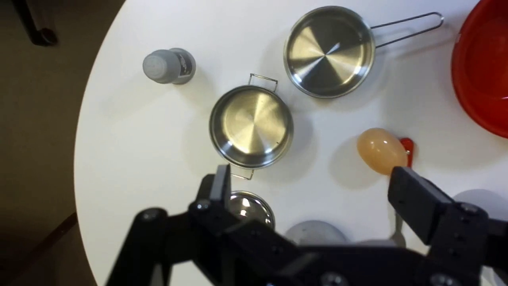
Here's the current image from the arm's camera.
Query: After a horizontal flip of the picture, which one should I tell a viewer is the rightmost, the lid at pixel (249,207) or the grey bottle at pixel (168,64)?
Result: the grey bottle
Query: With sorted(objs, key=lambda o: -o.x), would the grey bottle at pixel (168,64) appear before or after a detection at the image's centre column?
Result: after
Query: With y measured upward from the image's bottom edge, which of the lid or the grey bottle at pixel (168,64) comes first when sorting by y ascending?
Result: the lid
